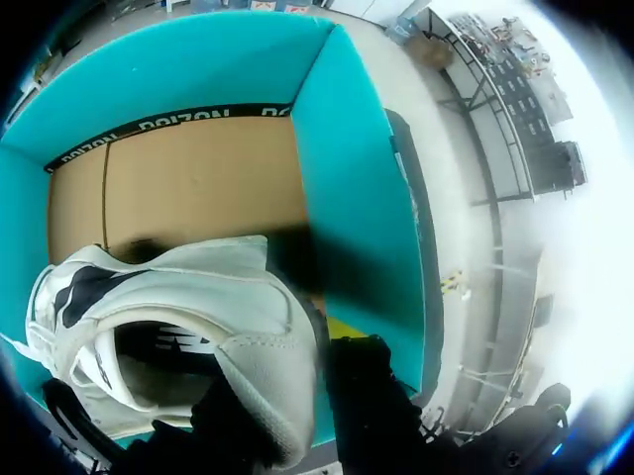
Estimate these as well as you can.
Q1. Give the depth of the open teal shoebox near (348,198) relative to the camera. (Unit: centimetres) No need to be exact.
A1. That's 15 cm.

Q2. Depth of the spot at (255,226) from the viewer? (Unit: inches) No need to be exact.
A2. 9 in from the camera.

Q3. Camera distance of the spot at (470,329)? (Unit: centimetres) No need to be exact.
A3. Looks like 164 cm.

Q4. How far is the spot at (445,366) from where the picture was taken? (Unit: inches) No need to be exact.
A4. Its depth is about 59 in.

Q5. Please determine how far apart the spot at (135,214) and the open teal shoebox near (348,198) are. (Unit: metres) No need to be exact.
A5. Around 0.22 m.

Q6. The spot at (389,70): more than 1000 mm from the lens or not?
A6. yes

